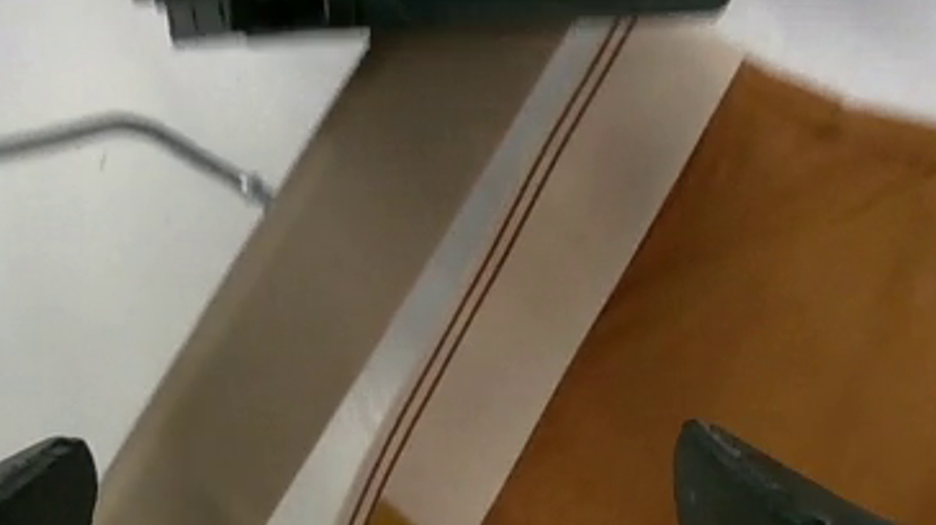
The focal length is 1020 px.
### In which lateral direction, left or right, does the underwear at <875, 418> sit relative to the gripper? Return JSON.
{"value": "right"}

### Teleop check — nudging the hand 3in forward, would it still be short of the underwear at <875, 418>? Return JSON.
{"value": false}

